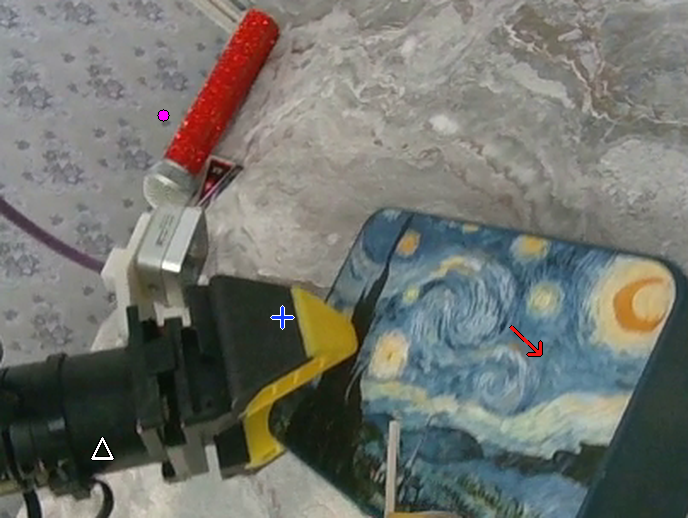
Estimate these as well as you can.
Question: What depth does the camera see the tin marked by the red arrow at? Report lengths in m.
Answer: 0.211 meters.

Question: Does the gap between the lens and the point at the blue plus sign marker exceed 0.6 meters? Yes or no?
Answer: No.

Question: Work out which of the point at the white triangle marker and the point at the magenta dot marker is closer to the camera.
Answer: The point at the white triangle marker.

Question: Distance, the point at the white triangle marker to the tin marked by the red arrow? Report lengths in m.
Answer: 0.170 meters.

